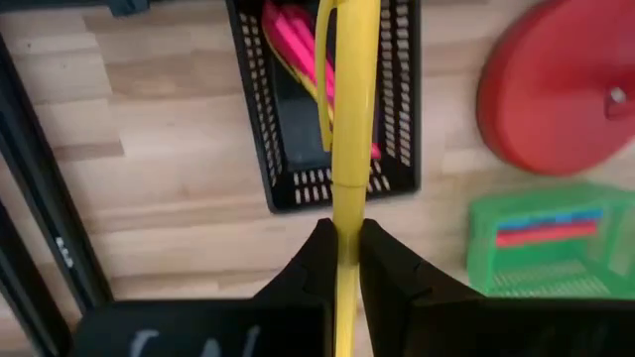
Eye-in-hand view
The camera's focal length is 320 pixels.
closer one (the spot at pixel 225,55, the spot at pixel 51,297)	the spot at pixel 225,55
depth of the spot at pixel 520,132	26 centimeters
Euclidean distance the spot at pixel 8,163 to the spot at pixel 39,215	5 centimeters
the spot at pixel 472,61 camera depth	26 centimeters
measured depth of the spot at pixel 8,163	24 centimeters
